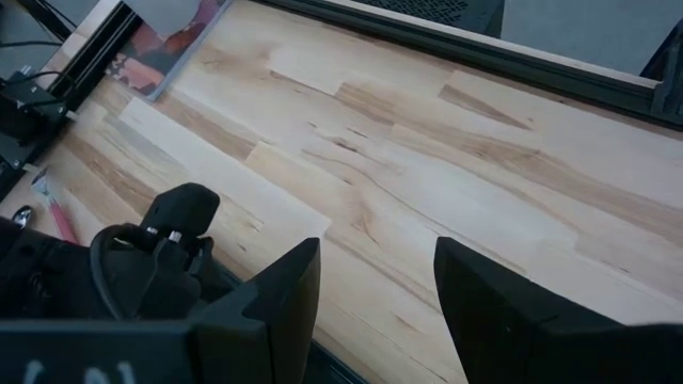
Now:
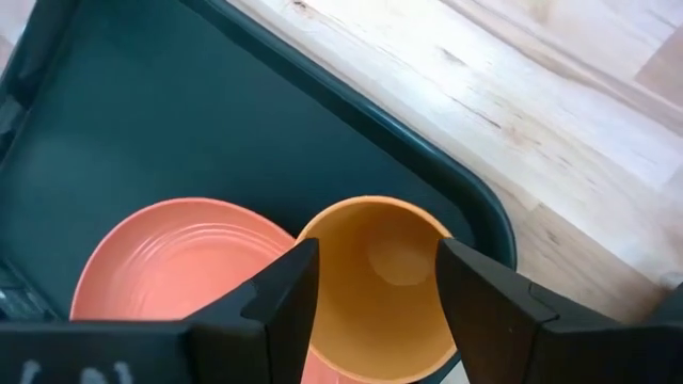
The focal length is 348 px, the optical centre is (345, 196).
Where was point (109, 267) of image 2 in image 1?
out of view
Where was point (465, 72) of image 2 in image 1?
[414, 337]
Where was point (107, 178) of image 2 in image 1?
out of view
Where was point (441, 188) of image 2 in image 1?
out of view
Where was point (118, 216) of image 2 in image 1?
out of view
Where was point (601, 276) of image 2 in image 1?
out of view
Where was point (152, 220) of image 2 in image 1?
out of view
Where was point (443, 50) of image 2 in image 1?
[396, 320]
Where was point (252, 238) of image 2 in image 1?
out of view
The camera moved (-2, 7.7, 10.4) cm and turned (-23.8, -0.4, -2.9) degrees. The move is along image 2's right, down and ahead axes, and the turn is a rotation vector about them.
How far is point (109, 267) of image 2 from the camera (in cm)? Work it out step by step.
Match in image 1: out of view, so can't triangulate
Depth ≈ 28.5 cm
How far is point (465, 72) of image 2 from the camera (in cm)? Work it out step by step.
Match in image 1: (414, 337)
Lens distortion: small
Corrected for the turn = (414, 337) rotated by (23.8, 0.4, 2.9) degrees = (408, 189)
Parallax in y = 189 - 72 = 117 px
Pixels from centre = 189 - 196 = -7 px
Depth = (focal length · move down - pixels from centre · move ahead) / parallax = (348 · 7.7 - (-7) · 10.4) / 117 = (2679.6 - (-72.8)) / 117 = 2752.4 / 117 = 23.5 cm
